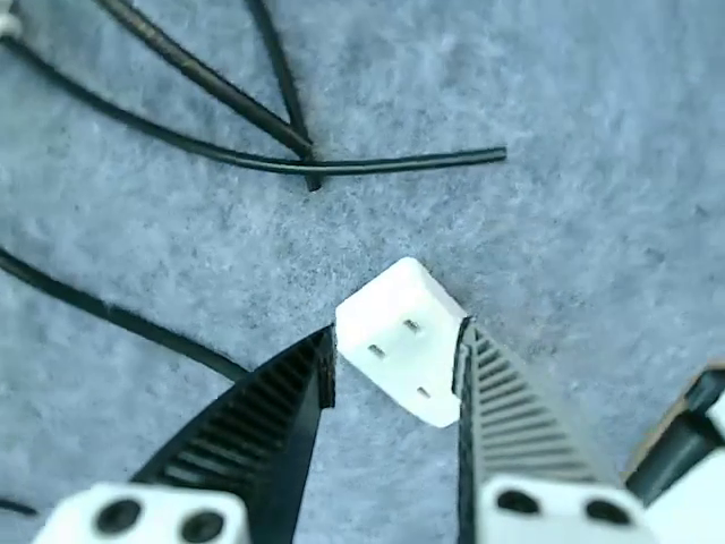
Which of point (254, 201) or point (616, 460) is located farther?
point (616, 460)

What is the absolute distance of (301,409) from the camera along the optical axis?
103 millimetres

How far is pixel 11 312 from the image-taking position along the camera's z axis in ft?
0.552

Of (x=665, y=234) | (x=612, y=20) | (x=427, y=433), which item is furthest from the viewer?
(x=427, y=433)

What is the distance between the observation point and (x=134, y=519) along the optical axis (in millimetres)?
72

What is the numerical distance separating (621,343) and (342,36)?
122mm

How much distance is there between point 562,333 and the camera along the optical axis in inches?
6.30

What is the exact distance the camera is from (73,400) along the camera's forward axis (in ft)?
0.595

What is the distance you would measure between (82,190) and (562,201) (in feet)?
0.452

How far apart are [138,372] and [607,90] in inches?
6.53

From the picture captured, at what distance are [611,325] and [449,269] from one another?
5.3 cm

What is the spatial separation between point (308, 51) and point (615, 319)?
11.8 cm

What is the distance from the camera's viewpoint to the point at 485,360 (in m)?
0.113

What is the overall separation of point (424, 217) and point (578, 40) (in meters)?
0.058

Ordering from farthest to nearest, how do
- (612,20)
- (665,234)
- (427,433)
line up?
1. (427,433)
2. (665,234)
3. (612,20)

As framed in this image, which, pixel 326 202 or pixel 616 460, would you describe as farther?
pixel 616 460

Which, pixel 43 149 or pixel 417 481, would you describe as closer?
pixel 43 149

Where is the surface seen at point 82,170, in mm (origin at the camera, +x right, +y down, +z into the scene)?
(-81, -29, 148)

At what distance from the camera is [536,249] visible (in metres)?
0.149

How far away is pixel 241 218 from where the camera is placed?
0.151 meters

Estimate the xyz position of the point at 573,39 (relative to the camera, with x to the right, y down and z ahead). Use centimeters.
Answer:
(5.2, -5.7, 12.6)

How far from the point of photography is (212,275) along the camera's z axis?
0.159 metres

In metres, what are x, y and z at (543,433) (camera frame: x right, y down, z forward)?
(0.032, 0.028, 0.090)
